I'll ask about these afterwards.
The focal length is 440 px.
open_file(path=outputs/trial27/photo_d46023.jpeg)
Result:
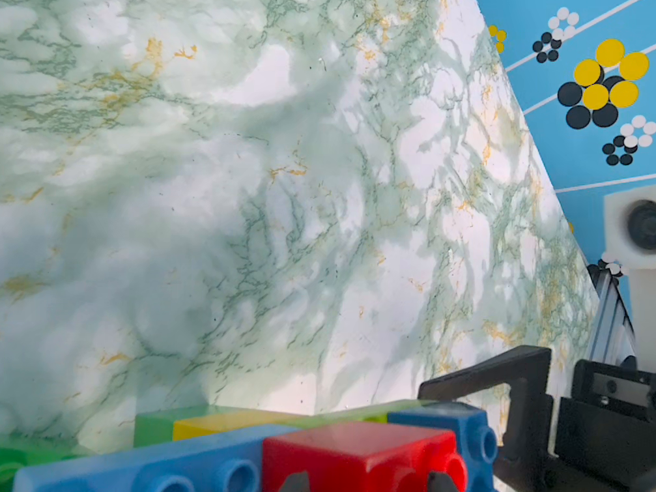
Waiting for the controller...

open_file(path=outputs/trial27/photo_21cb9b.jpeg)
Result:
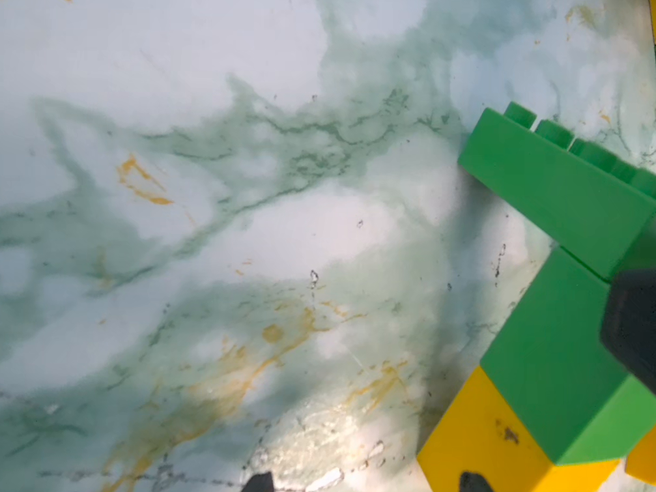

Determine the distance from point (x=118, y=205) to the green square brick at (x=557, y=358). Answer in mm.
106
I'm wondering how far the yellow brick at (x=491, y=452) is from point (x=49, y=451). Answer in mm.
102
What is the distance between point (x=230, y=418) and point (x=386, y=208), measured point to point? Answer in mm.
69
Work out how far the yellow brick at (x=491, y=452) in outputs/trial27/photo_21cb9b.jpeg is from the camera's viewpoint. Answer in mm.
113
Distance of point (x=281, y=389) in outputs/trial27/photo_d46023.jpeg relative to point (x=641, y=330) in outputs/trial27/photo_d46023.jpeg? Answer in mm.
167
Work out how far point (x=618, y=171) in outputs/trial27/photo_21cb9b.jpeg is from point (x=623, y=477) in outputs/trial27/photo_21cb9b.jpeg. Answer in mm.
166
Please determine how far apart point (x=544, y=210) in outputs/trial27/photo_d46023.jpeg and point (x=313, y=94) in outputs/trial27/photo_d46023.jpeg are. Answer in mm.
324
